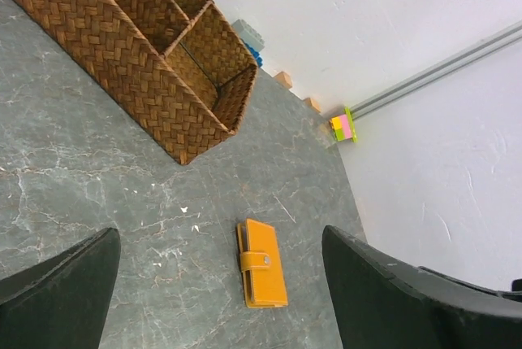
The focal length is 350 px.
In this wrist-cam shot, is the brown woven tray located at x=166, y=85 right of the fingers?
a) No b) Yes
a)
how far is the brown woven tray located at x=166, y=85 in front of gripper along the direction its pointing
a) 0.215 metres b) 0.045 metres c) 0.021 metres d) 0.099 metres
a)
